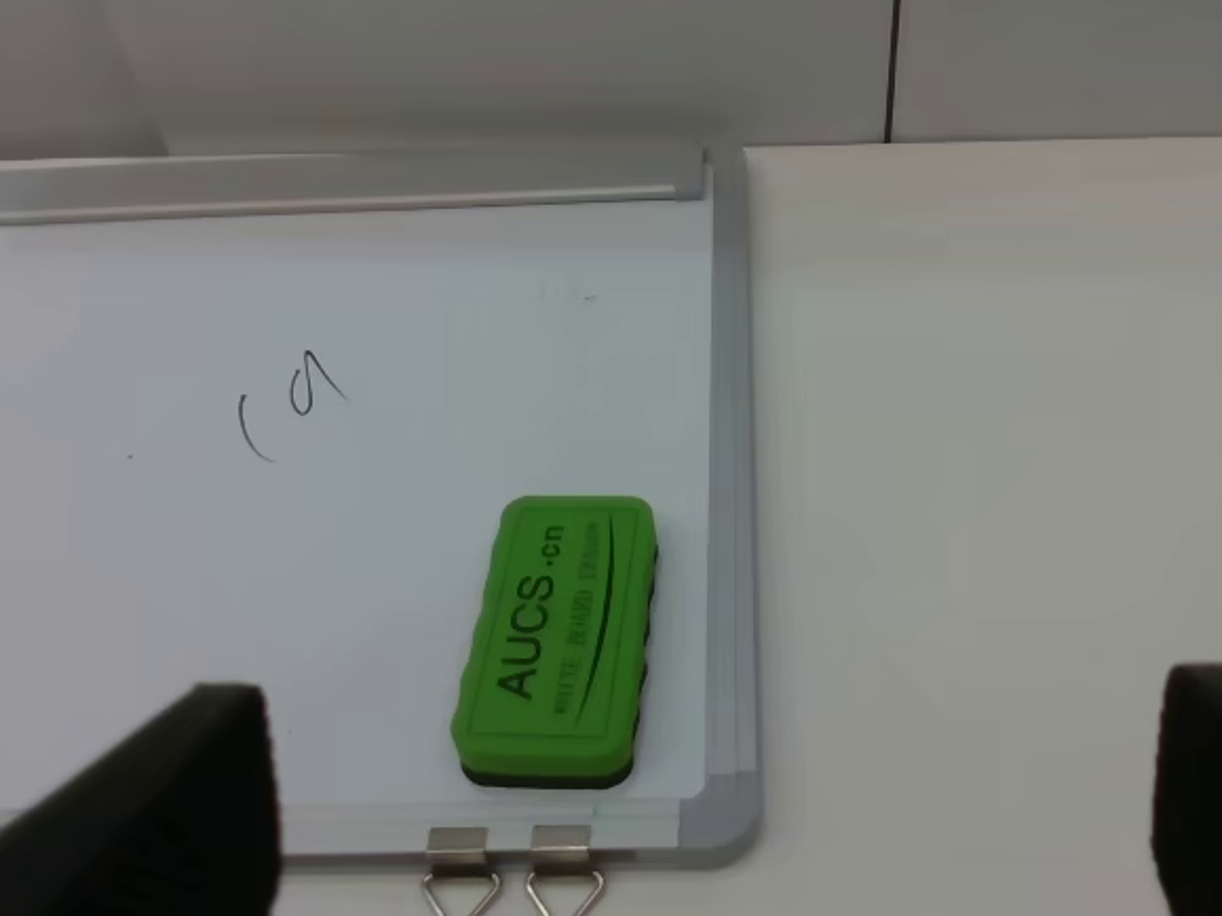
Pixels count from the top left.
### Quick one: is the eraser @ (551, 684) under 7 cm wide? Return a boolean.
True

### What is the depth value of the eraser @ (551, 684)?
Around 42.4 cm

